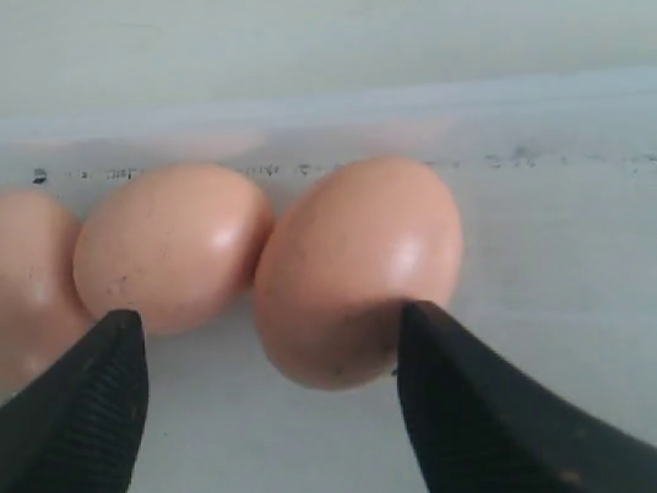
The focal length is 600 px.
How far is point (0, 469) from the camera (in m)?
0.067
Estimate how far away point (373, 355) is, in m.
0.127
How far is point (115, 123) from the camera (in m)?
0.208
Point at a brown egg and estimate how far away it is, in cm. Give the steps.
Position in the image: (372, 242)
Opposite edges: (276, 366), (435, 174)
Apparent size = √((435 − 276)² + (366 − 174)²) = 249 px
True size ≈ 5.6 cm
Distance from the camera = focal length × true size ÷ apparent size = 600 × 5.6 ÷ 249 = 13.5 cm
